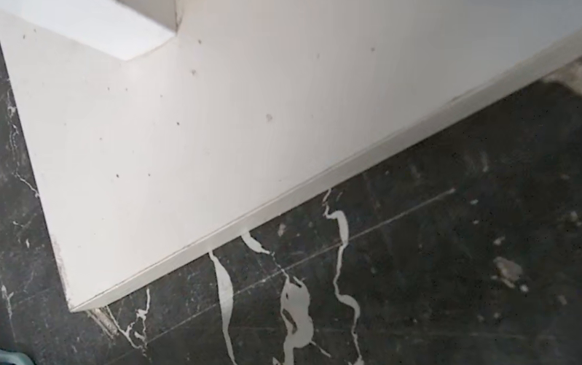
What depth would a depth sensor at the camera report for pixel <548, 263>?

12.4 cm.

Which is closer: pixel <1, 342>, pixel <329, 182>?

Pixel <329, 182>.

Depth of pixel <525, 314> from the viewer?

12.5 cm.

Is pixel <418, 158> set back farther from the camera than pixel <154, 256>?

No.

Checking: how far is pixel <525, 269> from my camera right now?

12.6 cm.

